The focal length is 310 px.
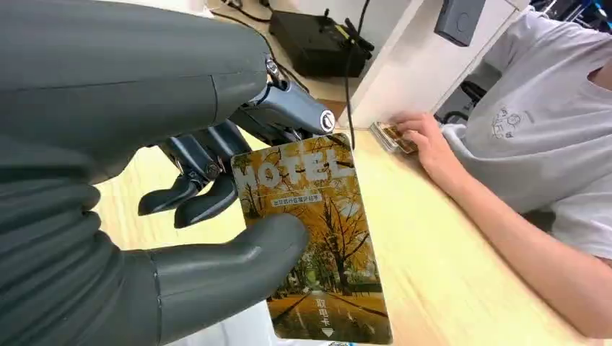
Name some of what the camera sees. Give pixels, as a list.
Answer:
- card (314, 231)

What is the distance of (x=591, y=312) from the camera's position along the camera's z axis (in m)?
0.365

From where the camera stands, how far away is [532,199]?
503 mm

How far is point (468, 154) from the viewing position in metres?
0.582

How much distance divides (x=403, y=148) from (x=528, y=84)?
25.8 cm

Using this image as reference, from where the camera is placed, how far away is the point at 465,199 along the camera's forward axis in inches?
17.70

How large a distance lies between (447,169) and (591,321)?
0.246 metres

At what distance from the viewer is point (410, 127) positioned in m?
0.493

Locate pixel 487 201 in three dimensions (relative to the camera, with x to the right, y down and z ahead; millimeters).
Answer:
(250, 38, 437)

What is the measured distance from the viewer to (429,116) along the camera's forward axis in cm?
49.6

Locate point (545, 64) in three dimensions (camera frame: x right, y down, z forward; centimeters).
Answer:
(40.0, -18.9, 52.3)

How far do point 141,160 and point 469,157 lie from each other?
0.540 meters

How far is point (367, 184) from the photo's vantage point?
15.63 inches

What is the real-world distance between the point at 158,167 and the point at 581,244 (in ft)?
1.726

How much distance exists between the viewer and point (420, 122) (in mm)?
489
